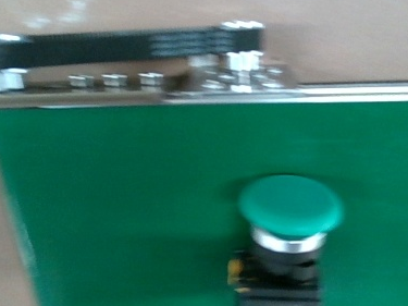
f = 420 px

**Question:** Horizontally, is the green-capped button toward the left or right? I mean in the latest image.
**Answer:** Right.

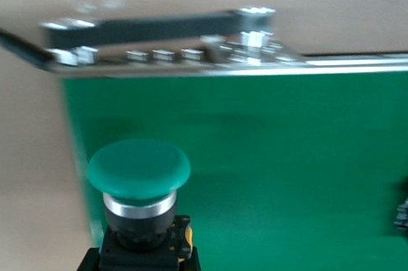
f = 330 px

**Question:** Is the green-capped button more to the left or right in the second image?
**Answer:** Left.

